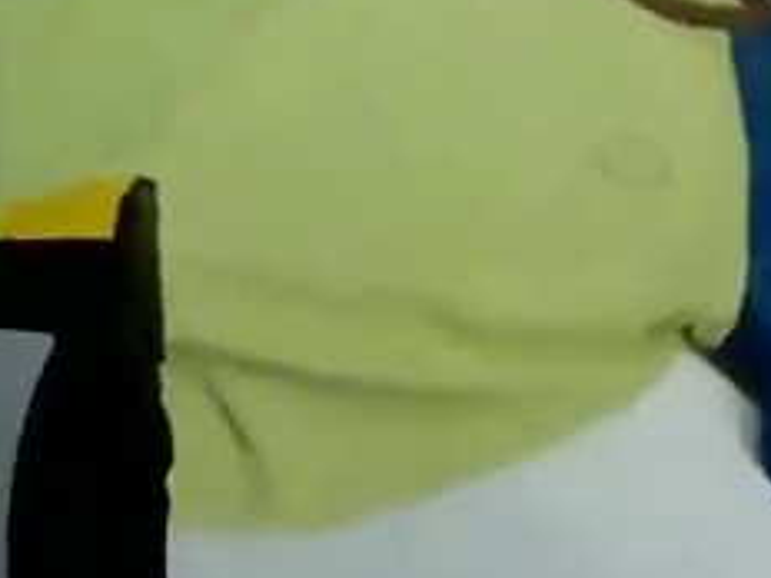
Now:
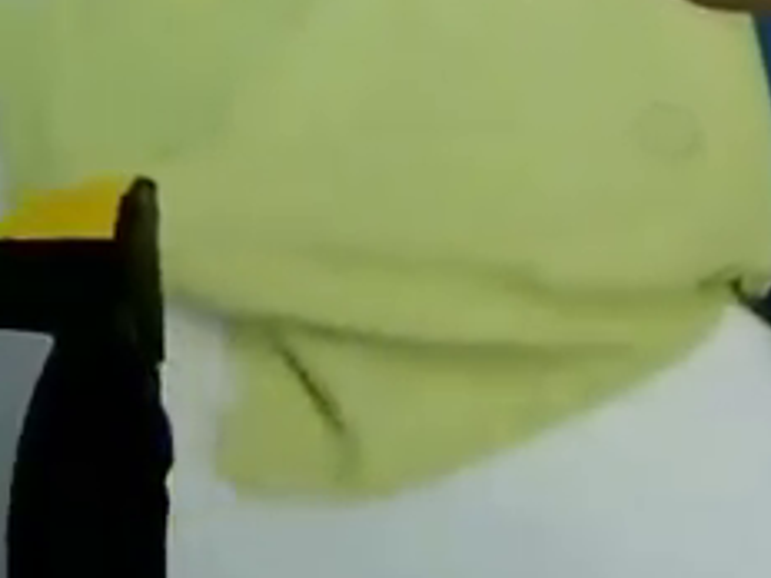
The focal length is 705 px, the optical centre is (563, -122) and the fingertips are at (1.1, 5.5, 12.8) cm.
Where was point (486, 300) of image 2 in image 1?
[421, 337]
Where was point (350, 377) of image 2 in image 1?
[272, 412]
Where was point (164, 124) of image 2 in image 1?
[108, 134]
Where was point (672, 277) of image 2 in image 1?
[622, 318]
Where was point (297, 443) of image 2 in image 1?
[216, 477]
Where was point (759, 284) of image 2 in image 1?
[713, 331]
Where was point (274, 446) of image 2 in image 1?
[194, 477]
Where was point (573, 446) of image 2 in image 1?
[505, 492]
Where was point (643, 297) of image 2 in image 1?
[588, 339]
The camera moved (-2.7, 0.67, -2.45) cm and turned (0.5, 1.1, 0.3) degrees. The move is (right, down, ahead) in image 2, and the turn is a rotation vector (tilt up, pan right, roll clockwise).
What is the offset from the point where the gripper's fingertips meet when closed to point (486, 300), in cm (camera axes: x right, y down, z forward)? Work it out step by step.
Match in image 1: (421, 337)
Lens distortion: too large to triangulate
Depth: about 24.5 cm
Right of the camera: about -3.1 cm
Down from the camera: about 17.0 cm
Offset = (right, down, depth) - fingertips = (-3.1, 17.0, 24.5) - (1.1, 5.5, 12.8) = (-4.2, 11.5, 11.7) cm
Is that point where the fingertips would close? no
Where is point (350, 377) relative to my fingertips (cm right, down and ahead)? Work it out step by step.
Match in image 1: (272, 412)
Lens distortion: too large to triangulate
Depth: about 20.5 cm
Right of the camera: about -7.9 cm
Down from the camera: about 18.6 cm
Offset = (right, down, depth) - fingertips = (-7.9, 18.6, 20.5) - (1.1, 5.5, 12.8) = (-9.0, 13.1, 7.7) cm
Is that point where the fingertips would close? no
